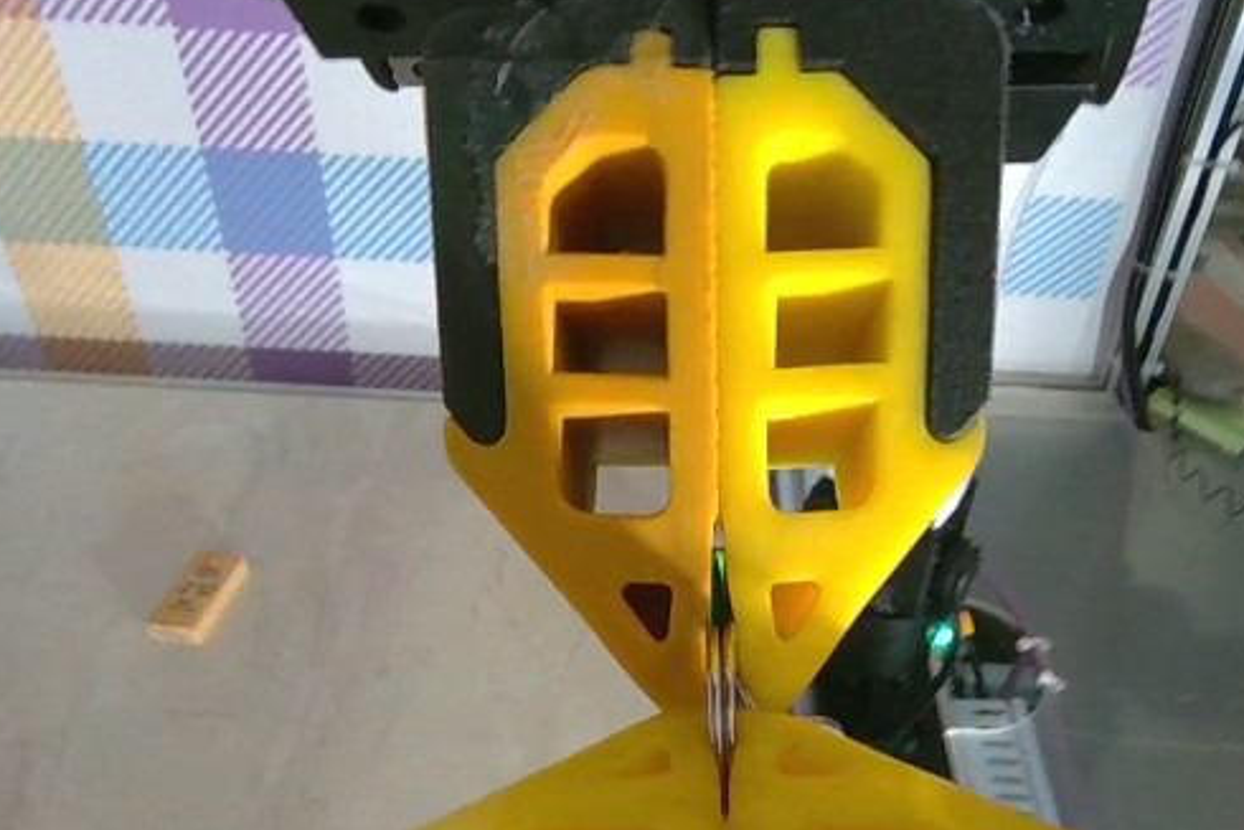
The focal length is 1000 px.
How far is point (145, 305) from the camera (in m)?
0.824
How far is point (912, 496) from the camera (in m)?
0.094
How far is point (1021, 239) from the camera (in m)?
0.790
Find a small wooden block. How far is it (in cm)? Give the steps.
Location: (186, 615)
Endpoints: (169, 640), (228, 554)
Apparent size = √((228 - 169)² + (640 - 554)²) = 104 px
Real size ≈ 6.1 cm
Depth = focal length · real size / apparent size = 1000 · 6.1 / 104 = 58.7 cm
